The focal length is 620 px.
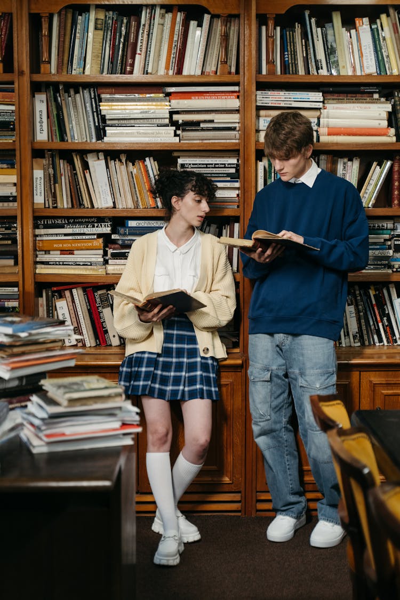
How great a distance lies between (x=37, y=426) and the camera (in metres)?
1.41

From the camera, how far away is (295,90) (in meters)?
2.93

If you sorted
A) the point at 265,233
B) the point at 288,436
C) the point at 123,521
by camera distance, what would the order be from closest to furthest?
1. the point at 123,521
2. the point at 265,233
3. the point at 288,436

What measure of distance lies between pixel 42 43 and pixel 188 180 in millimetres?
951

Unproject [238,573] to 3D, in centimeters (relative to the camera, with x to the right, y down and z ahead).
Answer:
(14, 101, 230)

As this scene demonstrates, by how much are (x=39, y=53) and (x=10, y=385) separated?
1.92 m

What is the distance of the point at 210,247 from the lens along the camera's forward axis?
277 centimetres

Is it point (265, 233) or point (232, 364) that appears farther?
point (232, 364)

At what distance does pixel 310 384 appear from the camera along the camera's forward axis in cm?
251

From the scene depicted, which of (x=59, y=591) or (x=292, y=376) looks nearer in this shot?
(x=59, y=591)

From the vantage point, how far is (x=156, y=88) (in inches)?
115

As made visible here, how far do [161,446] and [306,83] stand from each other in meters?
1.83

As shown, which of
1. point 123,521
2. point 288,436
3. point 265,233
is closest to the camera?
point 123,521

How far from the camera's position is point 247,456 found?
2.83 m

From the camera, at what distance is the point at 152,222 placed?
2.99 meters

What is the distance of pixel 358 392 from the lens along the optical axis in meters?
2.81

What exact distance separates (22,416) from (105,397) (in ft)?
0.76

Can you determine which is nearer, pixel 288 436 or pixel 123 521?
pixel 123 521

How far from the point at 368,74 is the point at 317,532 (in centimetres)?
205

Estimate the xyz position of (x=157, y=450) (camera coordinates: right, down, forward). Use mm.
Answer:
(-177, 619, 2557)

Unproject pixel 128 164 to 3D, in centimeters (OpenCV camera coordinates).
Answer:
(-34, -65, 298)

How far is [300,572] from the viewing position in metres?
2.30

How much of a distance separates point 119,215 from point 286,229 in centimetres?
82
